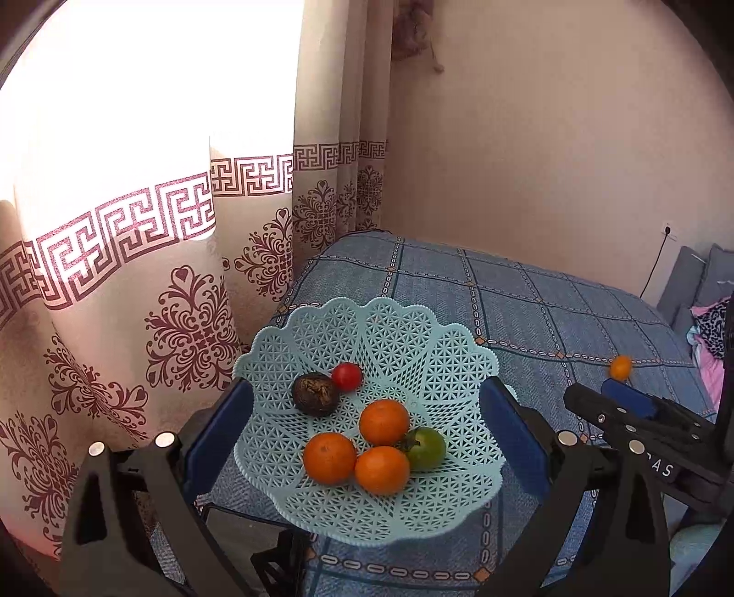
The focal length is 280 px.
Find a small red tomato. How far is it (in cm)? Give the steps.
Pixel: (347, 374)
Edges: (338, 365), (357, 387)
Apparent size = √((357 − 338)² + (387 − 365)²) = 29 px
True size ≈ 2.6 cm
Distance from the camera = focal length × true size ÷ apparent size = 280 × 2.6 ÷ 29 = 25.1 cm
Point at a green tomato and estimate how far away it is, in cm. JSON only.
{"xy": [424, 446], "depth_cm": 17.8}
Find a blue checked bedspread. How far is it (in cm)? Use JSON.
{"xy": [554, 330], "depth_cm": 34.5}
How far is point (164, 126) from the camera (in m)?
0.136
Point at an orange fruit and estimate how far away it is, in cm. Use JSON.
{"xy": [383, 467], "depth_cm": 15.8}
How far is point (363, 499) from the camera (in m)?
0.161
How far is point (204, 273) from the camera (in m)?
0.211
